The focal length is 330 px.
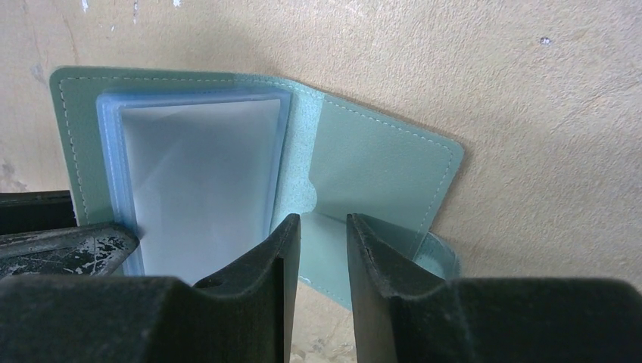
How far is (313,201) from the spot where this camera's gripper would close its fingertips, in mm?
15

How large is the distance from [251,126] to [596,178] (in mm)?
125

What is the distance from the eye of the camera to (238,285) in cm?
7.2

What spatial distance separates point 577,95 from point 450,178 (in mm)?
47

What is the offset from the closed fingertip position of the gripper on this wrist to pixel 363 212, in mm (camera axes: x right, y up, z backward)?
(18, 4, -1)

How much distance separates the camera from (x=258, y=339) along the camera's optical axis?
0.061m

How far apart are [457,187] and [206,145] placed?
9.9cm

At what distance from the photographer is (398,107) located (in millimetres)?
126

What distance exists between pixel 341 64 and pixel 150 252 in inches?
4.34

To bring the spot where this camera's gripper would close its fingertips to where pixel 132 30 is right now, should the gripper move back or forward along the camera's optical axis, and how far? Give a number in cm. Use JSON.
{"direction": "forward", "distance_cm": 2.2}

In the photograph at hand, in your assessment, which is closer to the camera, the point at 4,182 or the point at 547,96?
the point at 547,96

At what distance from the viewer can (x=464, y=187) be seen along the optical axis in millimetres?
127

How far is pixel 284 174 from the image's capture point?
0.535 feet

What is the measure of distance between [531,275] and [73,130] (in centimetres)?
17.1

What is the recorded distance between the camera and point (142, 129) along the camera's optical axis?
0.359ft

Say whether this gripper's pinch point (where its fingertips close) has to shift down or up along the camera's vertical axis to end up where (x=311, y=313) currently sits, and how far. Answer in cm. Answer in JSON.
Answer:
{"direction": "down", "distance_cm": 6.1}

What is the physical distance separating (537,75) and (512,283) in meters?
0.095

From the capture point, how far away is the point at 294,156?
15.6 cm

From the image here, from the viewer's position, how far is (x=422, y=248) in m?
0.144

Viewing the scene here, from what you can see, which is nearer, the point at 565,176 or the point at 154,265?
the point at 565,176

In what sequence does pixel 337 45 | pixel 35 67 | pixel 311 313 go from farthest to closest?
pixel 35 67 → pixel 311 313 → pixel 337 45

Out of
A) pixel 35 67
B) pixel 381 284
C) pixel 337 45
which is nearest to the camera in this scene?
pixel 381 284

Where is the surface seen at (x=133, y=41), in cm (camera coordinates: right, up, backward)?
(-10.4, 7.8, -17.4)

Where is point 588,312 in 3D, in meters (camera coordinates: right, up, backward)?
(0.026, -0.012, -0.032)

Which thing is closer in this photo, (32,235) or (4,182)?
(32,235)

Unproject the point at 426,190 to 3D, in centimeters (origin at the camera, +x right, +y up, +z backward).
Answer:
(4.0, -0.1, -13.3)

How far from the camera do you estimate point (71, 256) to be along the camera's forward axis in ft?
0.372
